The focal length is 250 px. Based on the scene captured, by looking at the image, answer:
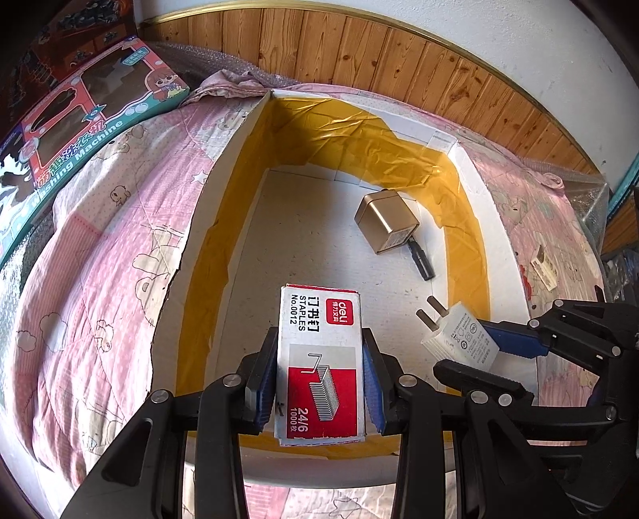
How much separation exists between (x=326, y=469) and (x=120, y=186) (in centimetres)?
38.1

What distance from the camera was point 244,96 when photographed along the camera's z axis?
15.03 inches

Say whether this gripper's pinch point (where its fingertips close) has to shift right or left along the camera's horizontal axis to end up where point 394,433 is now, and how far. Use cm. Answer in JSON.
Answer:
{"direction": "right", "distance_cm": 2.5}

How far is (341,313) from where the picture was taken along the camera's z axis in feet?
0.362

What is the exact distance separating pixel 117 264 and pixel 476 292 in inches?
14.83

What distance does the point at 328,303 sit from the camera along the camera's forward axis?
11.1 centimetres

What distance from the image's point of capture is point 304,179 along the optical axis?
0.307 meters

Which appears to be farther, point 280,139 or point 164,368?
point 280,139

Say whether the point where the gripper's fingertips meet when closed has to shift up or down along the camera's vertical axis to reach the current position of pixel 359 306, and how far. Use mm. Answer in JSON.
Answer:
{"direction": "up", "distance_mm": 18}

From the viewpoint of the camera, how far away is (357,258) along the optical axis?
266 mm

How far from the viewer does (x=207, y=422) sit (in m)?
0.056

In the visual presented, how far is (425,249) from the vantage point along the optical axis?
0.947ft

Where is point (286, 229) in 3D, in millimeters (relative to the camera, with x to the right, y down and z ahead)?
(-37, -45, 267)

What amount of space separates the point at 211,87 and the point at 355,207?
35.4cm

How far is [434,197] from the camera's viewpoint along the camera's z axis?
0.283m

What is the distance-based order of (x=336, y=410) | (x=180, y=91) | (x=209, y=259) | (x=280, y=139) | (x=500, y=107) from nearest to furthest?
(x=336, y=410)
(x=209, y=259)
(x=280, y=139)
(x=180, y=91)
(x=500, y=107)

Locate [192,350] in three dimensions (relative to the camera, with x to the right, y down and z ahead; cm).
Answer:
(-8.5, 5.3, 14.4)

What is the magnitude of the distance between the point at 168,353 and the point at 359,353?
9.7 cm

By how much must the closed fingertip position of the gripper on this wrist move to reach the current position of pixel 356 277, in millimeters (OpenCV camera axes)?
(38, -28, 125)

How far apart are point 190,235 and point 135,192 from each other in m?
0.250

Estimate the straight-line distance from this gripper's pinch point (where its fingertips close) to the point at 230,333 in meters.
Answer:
0.113

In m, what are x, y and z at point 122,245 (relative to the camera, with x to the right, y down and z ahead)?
(-0.237, -0.030, 0.225)

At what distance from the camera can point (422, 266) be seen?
0.265m

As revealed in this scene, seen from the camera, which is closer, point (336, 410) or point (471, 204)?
point (336, 410)

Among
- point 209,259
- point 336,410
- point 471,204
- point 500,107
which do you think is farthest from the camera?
point 500,107

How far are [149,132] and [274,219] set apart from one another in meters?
0.277
